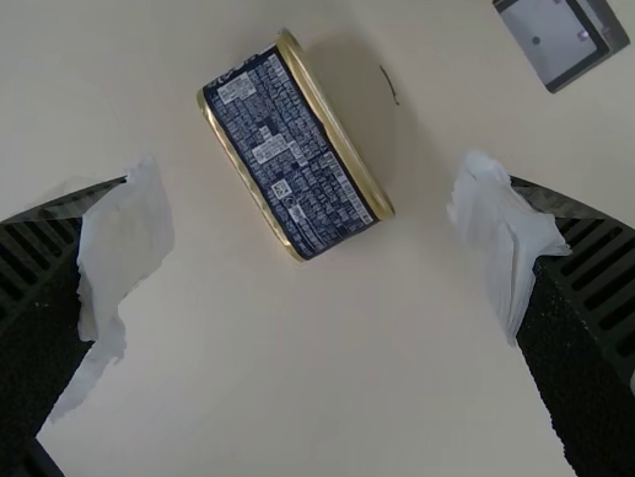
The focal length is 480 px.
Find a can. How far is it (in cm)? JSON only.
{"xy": [318, 197], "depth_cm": 21.3}
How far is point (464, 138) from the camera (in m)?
0.264
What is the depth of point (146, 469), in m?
0.280
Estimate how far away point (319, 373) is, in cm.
27.6
